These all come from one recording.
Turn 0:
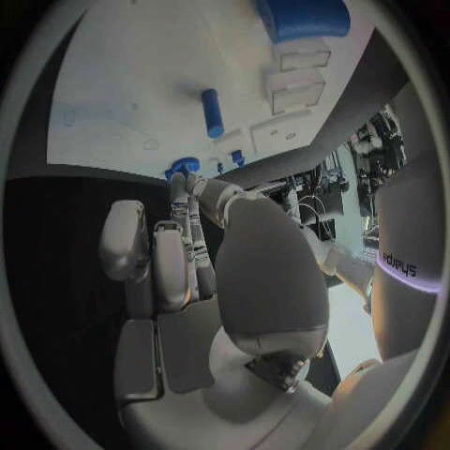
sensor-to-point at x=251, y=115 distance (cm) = 15.2
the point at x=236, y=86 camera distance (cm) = 10.3
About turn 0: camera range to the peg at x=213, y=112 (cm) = 9.7
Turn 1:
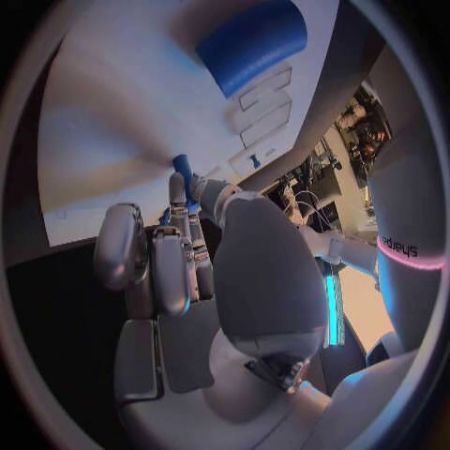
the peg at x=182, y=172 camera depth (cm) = 11.6
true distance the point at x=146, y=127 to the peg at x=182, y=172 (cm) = 4.8
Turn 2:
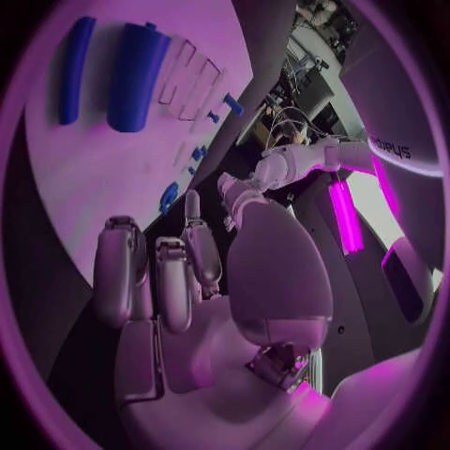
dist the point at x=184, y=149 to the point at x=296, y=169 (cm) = 36.8
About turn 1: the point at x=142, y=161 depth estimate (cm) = 10.1
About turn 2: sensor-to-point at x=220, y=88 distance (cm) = 16.9
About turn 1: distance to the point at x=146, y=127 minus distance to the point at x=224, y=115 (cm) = -3.2
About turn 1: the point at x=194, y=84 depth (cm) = 6.7
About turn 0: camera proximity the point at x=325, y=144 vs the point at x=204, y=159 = point at x=204, y=159
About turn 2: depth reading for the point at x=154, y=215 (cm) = 31.7
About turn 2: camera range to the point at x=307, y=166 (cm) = 39.0
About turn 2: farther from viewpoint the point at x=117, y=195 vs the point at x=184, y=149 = point at x=184, y=149
